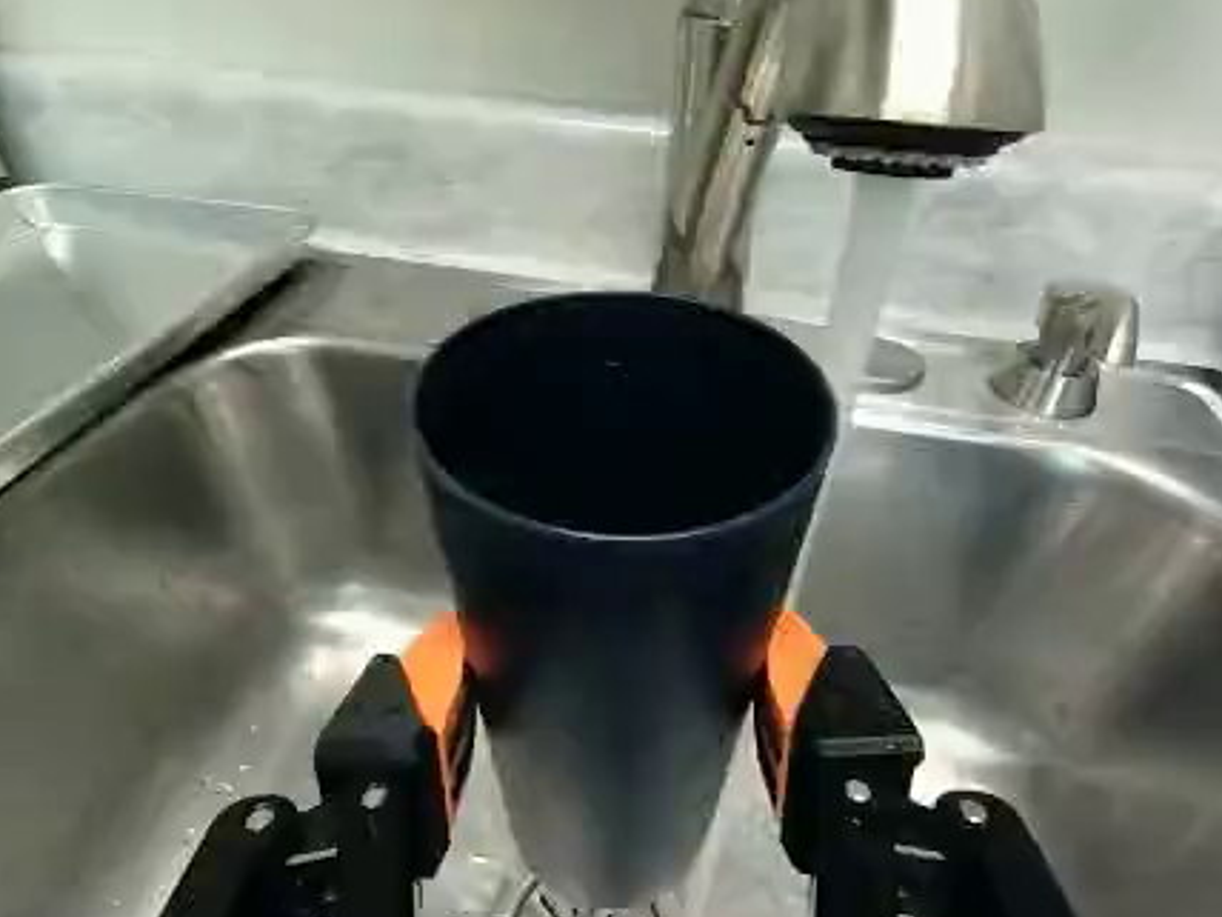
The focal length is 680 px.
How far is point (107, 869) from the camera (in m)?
0.344
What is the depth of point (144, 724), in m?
0.364
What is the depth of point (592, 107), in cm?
42.0
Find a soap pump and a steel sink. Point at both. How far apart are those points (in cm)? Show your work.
Soap pump: at (1069, 349), depth ≈ 34.8 cm
Steel sink: at (101, 761), depth ≈ 33.9 cm
Gap in the image plane ≈ 53.2 cm
Depth gap = 34.8 - 33.9 = 0.9 cm
Distance = √(gap in the image plane² + depth gap²) = √(53.2² + 0.9²) = 53.2 cm
